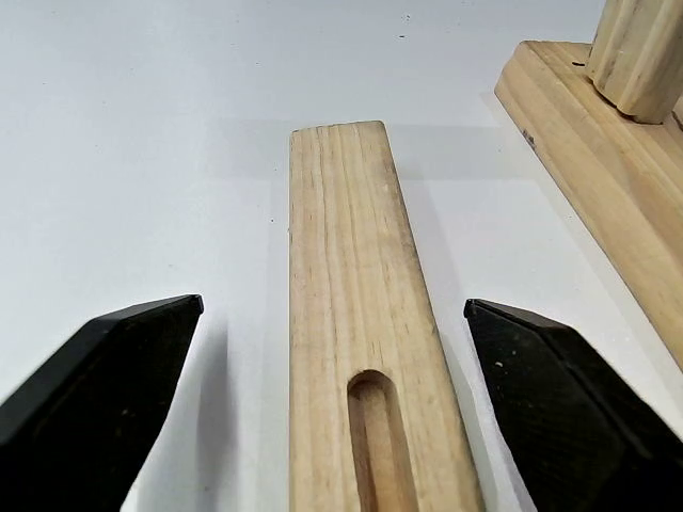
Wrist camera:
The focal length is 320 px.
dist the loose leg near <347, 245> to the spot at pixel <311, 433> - 5.1 centimeters
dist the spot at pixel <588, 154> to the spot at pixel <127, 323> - 17.3 centimeters
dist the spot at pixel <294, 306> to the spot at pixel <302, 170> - 5.3 centimeters
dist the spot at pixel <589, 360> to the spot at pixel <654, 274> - 8.2 centimeters
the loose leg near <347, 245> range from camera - 9.6 centimeters
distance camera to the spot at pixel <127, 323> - 6.6 centimeters
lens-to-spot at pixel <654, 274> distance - 11.1 centimeters
